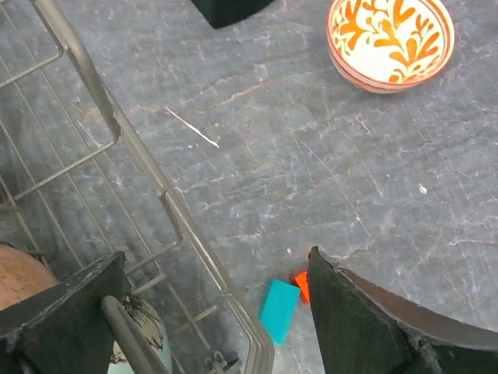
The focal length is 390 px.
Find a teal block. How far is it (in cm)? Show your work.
Location: (279, 309)
Endpoints: (269, 334), (287, 284)
Apparent span = √((287 - 269)² + (334 - 284)²) = 53 px
True span ≈ 4.5 cm
Distance from the camera = focal length · true span / apparent span = 390 · 4.5 / 53 = 33.1 cm
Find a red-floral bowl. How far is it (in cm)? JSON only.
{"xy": [390, 40], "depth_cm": 38.3}
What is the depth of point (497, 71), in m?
0.401
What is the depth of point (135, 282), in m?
0.348
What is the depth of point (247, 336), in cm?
33.7
